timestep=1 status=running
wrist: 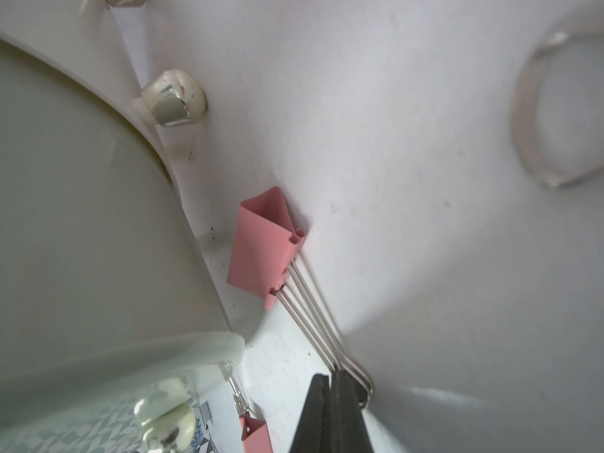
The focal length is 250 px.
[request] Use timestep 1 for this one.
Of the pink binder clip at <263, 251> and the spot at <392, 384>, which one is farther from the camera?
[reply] The pink binder clip at <263, 251>.
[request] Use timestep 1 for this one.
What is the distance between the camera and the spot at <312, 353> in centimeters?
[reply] About 10.8 centimeters.
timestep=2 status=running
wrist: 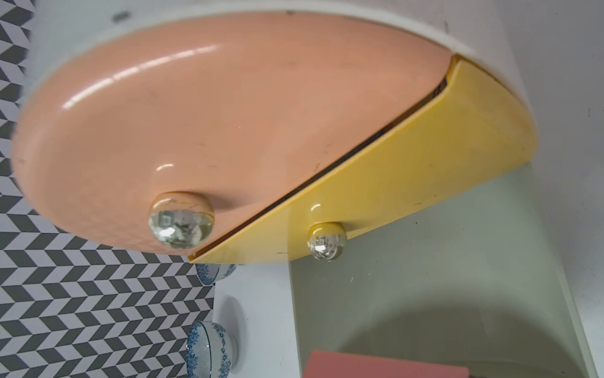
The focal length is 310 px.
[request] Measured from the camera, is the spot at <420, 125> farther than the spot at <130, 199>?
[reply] No.
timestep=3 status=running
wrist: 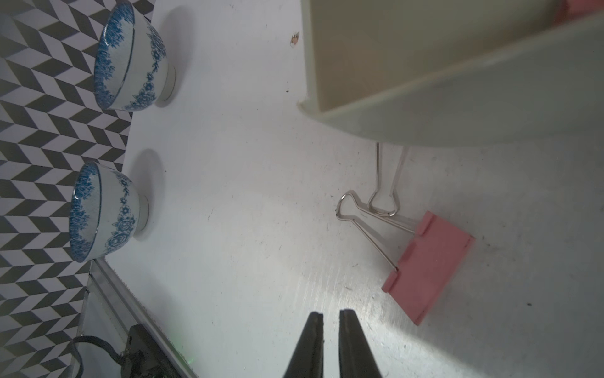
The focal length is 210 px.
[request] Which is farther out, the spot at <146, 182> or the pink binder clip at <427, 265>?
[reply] The spot at <146, 182>.
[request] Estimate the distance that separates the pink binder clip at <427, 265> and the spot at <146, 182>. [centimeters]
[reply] About 35.1 centimeters.
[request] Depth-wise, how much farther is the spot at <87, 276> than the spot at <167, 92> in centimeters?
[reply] About 11.3 centimeters.
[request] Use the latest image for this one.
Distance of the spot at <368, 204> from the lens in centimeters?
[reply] About 13.9 centimeters.
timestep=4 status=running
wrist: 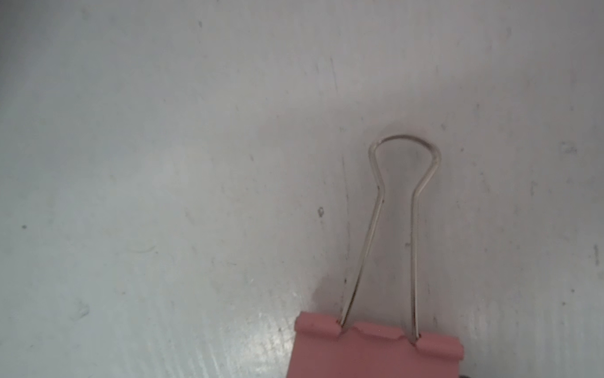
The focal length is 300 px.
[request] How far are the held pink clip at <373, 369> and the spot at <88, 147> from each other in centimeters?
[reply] About 11.1 centimeters.
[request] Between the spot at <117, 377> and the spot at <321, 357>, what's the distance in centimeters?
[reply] About 8.7 centimeters.
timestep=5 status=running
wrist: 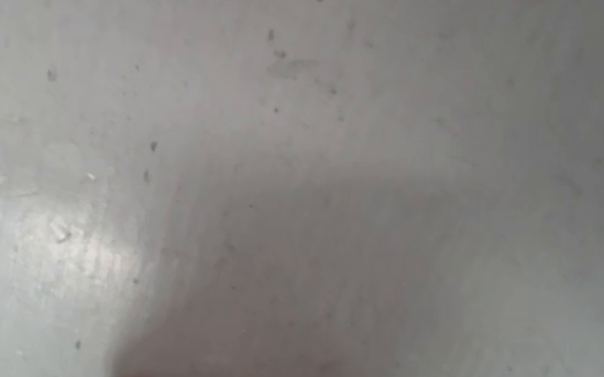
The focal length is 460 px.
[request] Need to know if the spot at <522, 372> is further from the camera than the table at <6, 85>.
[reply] Yes.
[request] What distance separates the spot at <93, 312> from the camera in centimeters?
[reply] About 9.5 centimeters.
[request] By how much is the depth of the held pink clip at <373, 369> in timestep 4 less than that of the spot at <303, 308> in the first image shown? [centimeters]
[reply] 2.8 centimeters.
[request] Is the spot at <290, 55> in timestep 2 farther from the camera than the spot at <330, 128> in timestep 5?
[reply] No.
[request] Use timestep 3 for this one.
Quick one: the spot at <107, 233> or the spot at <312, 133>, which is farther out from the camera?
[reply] The spot at <107, 233>.
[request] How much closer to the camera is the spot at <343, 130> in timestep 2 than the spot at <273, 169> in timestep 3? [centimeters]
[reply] 9.5 centimeters.
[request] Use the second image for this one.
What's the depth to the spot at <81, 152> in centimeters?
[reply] About 9.3 centimeters.
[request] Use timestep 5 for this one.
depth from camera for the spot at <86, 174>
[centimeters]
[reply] About 8.6 centimeters.
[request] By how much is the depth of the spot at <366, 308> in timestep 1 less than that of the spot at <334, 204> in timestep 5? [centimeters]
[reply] 2.3 centimeters.
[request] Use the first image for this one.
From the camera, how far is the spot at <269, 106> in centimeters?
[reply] About 8.8 centimeters.
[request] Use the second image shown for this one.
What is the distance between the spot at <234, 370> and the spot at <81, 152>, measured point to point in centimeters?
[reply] About 52.9 centimeters.
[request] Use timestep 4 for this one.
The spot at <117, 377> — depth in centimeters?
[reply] About 11.7 centimeters.
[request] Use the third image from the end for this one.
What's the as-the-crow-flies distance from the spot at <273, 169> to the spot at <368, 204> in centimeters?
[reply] About 8.6 centimeters.
